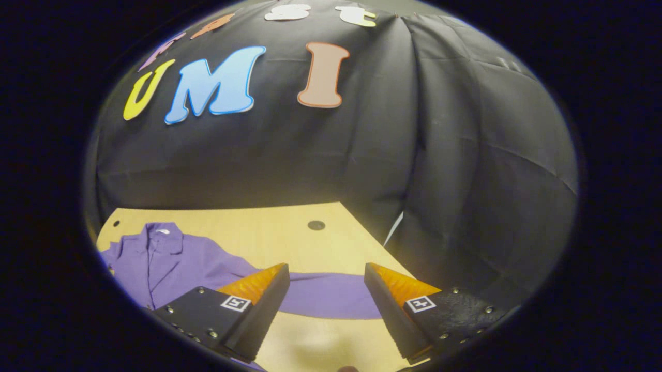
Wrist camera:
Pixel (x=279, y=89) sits 42.0 centimetres from the camera.
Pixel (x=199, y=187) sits 46.0 centimetres from the camera.
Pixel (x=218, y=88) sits 32.3 centimetres from the camera.
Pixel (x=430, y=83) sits 44.5 centimetres from the camera.
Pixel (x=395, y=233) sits 69.6 centimetres from the camera.
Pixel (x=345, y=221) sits 52.1 centimetres from the camera.
